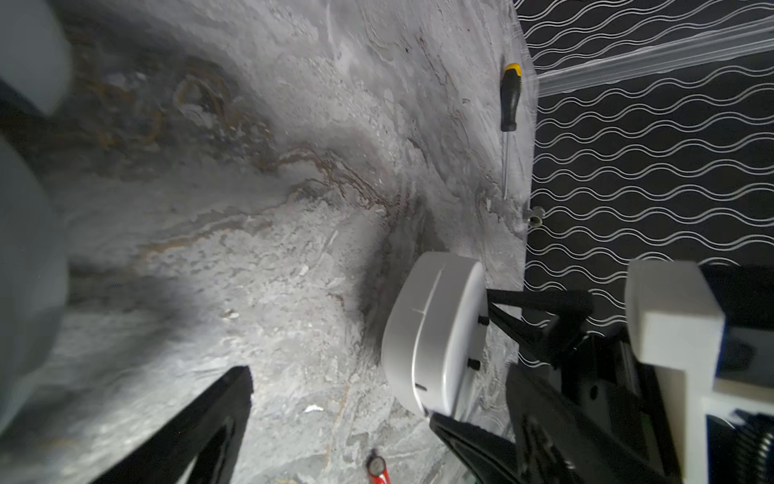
Work out how far left or right the black-and-yellow screwdriver is from the claw.
(A) right by 7.4 inches
(B) left by 7.4 inches
A
what's the forward distance to the black-and-yellow screwdriver from the fingertips along the tool axis
(A) 7.9 inches
(B) 28.0 inches
(C) 4.2 inches
(D) 14.8 inches
D
Operator here: in the gripper camera, should I jog up or down to aim at the black-and-yellow screwdriver?
(A) up
(B) down
A
